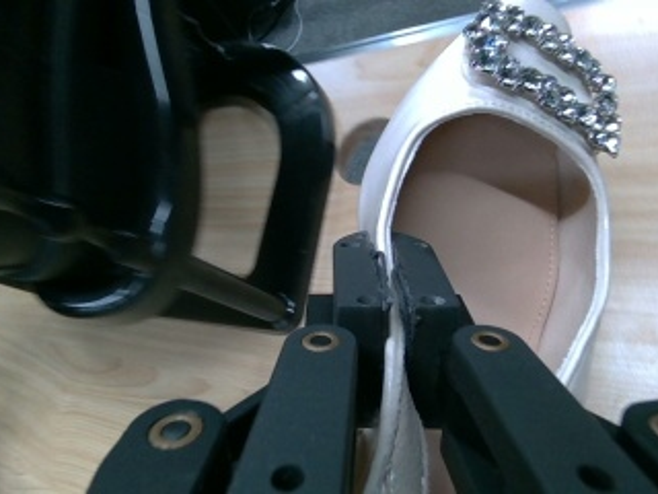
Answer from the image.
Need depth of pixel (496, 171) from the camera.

approximately 16.3 centimetres

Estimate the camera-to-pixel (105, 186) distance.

approximately 17.9 centimetres

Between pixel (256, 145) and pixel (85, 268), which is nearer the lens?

pixel (85, 268)

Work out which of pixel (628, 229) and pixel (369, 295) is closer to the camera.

pixel (369, 295)

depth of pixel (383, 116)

approximately 29.4 centimetres

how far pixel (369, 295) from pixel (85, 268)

approximately 15.8 centimetres

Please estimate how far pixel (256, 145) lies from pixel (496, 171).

approximately 22.3 centimetres

